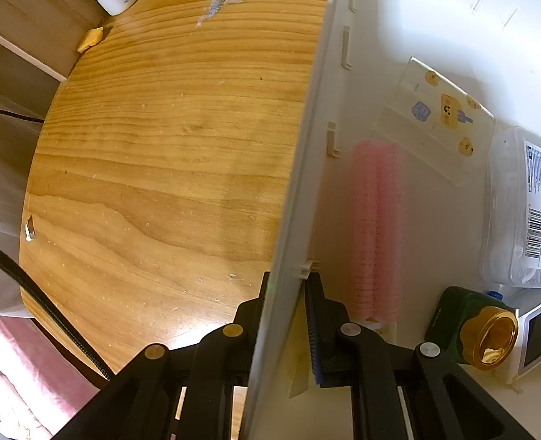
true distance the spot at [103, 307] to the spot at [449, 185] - 28.2 centimetres
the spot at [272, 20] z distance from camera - 16.6 centimetres
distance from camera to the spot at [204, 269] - 16.6 centimetres
